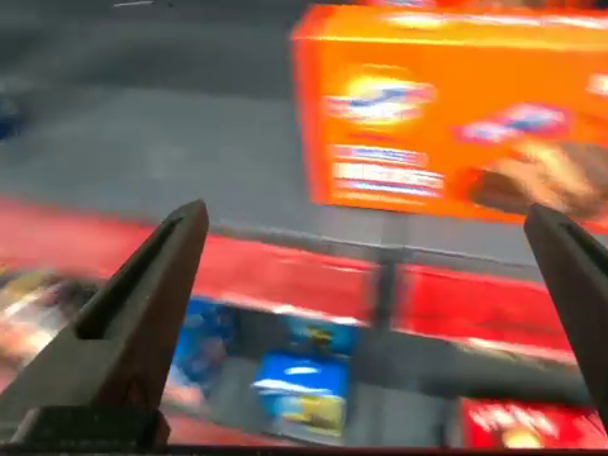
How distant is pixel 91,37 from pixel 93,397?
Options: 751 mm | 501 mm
501 mm

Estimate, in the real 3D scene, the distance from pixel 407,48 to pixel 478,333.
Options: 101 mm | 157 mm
157 mm

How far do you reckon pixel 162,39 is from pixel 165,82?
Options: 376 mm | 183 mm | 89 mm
89 mm

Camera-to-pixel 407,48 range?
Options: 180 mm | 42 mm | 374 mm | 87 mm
180 mm

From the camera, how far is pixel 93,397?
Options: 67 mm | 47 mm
67 mm

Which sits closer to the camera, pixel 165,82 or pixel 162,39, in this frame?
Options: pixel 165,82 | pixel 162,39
pixel 165,82

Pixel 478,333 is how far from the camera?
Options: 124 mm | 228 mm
228 mm

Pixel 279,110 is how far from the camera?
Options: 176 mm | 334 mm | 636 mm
334 mm

